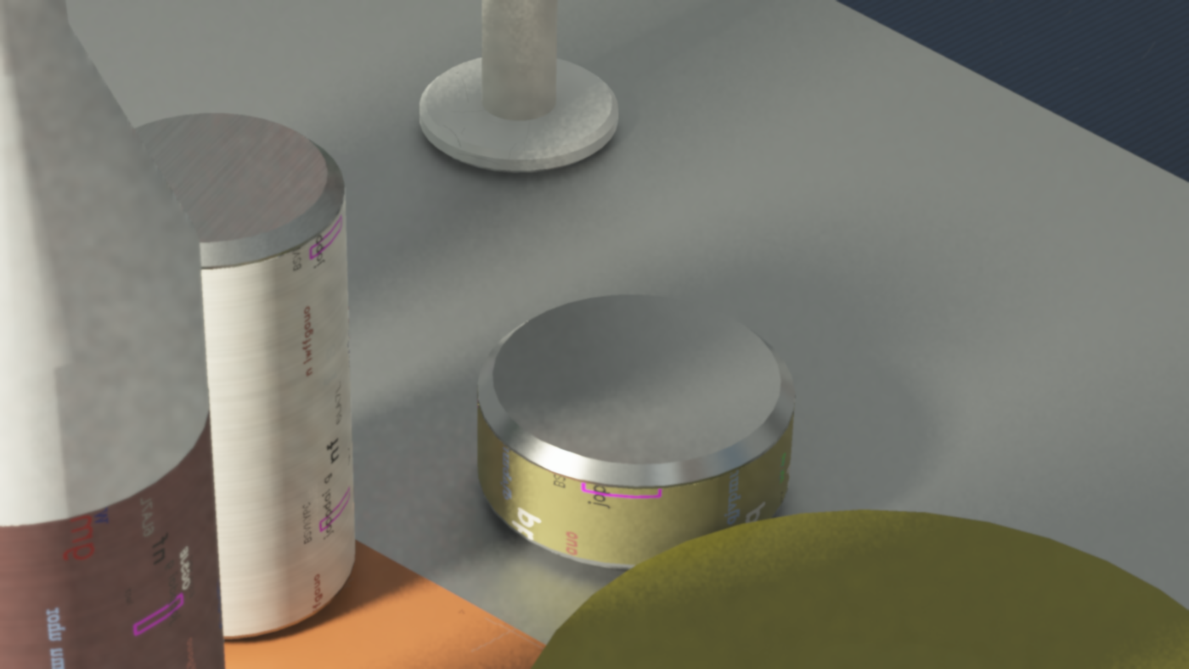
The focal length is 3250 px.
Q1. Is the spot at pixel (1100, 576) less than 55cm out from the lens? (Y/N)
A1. N.

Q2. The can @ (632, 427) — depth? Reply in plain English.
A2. Looks like 84.9cm.

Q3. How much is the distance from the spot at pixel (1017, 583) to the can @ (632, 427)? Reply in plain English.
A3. Straight line: 10.7cm.

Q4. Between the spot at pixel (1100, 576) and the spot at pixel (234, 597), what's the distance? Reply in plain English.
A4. 22.1cm or so.

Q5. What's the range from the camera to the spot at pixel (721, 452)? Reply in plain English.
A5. Roughly 84.1cm from the viewpoint.

